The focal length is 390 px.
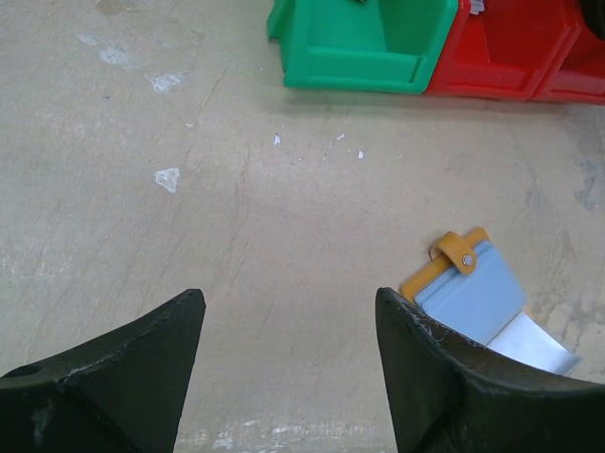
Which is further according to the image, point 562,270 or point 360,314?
point 562,270

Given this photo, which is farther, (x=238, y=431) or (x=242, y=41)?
(x=242, y=41)

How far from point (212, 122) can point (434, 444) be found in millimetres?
253

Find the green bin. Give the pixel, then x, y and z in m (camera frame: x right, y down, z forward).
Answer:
(335, 62), at (0.024, -0.119, 0.284)

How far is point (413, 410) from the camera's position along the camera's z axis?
9.7cm

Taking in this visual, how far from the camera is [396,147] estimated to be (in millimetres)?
334

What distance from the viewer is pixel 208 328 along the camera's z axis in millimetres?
261

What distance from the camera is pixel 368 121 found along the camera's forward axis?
32.9cm

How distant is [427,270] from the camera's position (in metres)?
0.321

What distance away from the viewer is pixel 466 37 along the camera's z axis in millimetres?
375

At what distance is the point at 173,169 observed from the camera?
26.9 centimetres

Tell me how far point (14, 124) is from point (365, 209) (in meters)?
0.244

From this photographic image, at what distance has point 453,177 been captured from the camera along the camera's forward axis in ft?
1.151

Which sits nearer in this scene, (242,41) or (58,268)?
(58,268)

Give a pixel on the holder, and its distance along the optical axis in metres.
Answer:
(476,291), 0.323 metres

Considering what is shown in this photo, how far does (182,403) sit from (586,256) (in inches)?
16.92

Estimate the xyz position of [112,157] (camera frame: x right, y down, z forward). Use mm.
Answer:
(-124, -45, 257)

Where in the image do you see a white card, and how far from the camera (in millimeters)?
(533, 346), 328 millimeters

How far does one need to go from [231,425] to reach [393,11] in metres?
0.347

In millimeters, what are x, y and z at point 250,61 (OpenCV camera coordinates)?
(-40, -126, 301)
